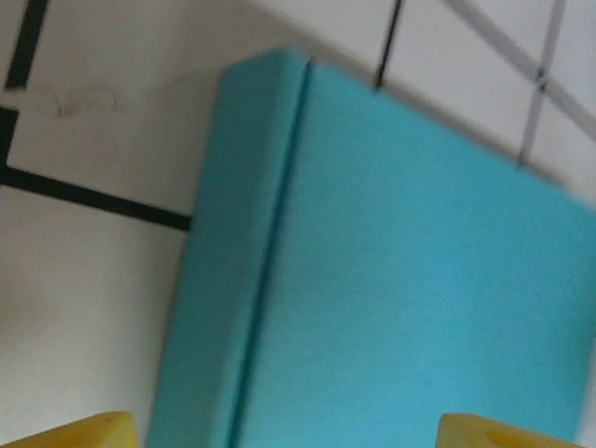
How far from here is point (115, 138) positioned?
11.8 centimetres

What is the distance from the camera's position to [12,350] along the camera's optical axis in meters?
0.11

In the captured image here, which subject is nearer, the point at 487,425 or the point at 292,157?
the point at 487,425

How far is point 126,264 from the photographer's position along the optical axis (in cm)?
12.2

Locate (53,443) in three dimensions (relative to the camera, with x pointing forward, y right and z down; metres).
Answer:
(0.076, -0.036, 0.032)

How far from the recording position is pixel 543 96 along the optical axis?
24.7 cm

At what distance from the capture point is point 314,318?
0.13 m

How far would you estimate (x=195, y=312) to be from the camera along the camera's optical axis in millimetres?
127

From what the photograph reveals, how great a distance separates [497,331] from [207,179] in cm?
11.6

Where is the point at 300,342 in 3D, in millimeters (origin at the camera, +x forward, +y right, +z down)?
(128, 1, 28)

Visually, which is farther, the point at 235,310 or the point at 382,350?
the point at 382,350

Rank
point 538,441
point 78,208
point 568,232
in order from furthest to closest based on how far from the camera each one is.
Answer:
point 568,232, point 78,208, point 538,441

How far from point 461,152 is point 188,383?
0.10m

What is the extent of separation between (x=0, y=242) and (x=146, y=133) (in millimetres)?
39

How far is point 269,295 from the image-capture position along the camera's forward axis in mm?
120

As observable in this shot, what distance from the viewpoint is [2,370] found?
10.6cm

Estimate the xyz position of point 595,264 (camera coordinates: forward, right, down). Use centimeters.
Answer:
(23.4, 12.7, 1.7)

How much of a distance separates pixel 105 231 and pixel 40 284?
1.8 cm

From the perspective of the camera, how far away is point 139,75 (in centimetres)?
12.0

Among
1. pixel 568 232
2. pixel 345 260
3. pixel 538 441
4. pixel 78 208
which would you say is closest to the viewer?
pixel 538 441

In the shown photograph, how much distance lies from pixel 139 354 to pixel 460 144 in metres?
0.11

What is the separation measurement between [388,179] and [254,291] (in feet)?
0.16

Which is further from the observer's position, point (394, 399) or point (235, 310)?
point (394, 399)
